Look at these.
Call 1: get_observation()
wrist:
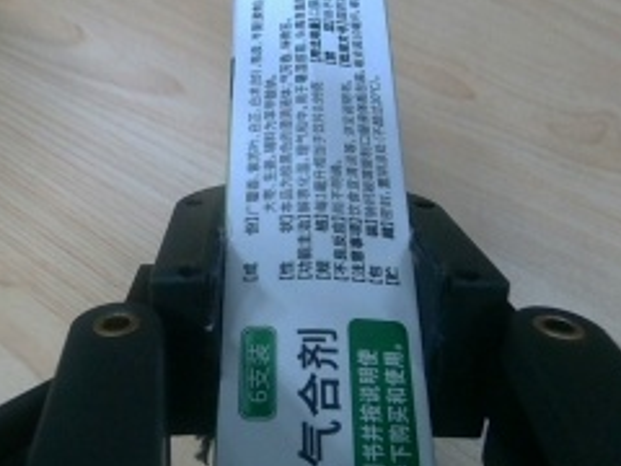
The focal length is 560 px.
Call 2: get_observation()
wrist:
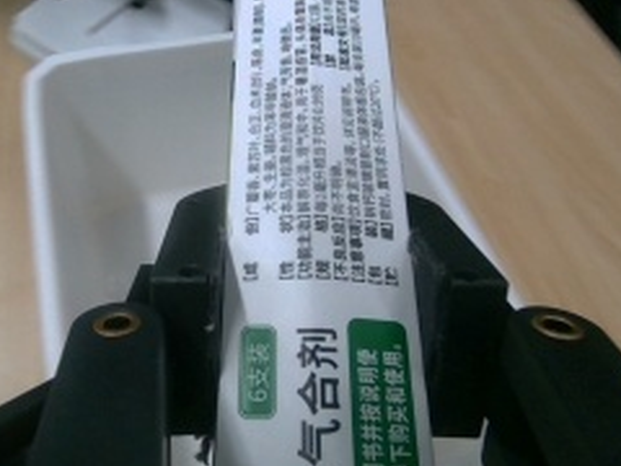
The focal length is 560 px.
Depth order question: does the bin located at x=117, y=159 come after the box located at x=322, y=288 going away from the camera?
yes
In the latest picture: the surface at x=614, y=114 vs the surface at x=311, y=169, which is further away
Between the surface at x=614, y=114 and the surface at x=311, y=169, the more distant from the lens is the surface at x=614, y=114.
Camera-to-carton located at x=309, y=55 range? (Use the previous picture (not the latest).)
The range from the camera to the carton located at x=309, y=55 is 100 millimeters.
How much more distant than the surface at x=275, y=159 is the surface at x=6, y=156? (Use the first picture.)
The additional distance from the camera to the surface at x=6, y=156, beyond the surface at x=275, y=159, is 103 millimeters.
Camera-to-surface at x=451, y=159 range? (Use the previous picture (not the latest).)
The scene depth at the surface at x=451, y=159 is 209 millimeters.
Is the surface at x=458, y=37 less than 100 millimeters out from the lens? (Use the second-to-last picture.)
no
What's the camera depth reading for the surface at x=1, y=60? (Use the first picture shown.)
The z-distance from the camera to the surface at x=1, y=60 is 209 millimeters.
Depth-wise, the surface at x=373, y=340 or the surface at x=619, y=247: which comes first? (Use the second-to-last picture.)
Of the surface at x=619, y=247 and the surface at x=373, y=340, the one nearer the lens is the surface at x=373, y=340.
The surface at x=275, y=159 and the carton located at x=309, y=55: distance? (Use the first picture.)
The carton located at x=309, y=55 lies at a distance from the surface at x=275, y=159 of about 22 millimeters.
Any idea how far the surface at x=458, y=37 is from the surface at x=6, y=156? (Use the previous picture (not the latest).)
A straight line from the surface at x=458, y=37 to the surface at x=6, y=156 would be 182 millimeters long.
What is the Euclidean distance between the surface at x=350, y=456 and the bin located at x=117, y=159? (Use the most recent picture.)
Going straight from the surface at x=350, y=456 to the bin located at x=117, y=159 covers 297 millimeters.
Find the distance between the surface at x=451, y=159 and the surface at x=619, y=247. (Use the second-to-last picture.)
Taking depth into account, the surface at x=451, y=159 and the surface at x=619, y=247 are 62 millimeters apart.
